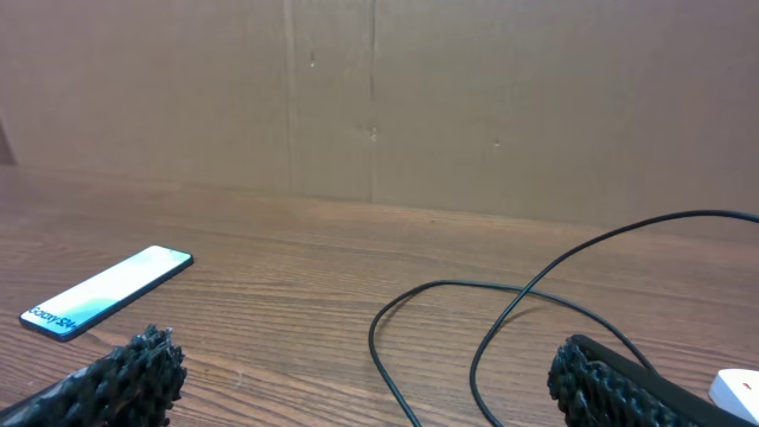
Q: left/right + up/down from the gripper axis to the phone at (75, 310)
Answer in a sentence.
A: The alignment correction needed for the phone at (75, 310) in the tool frame is 12.0 inches left and 7.0 inches down.
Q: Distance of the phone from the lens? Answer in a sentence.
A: Looking through the camera, the phone is about 15.1 inches away.
